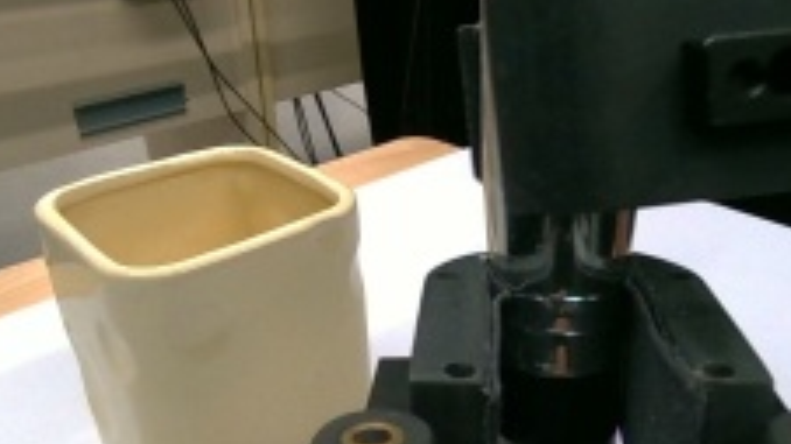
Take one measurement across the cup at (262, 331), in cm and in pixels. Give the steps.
Physical size ≈ 9.4 cm
Edge pixels: (82, 377), (361, 307)
Size in the image = sqrt((361 - 82)^2 + (377 - 307)^2) = 288 px
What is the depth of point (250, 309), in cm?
21.9
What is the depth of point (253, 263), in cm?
21.5
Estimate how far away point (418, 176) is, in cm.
54.5
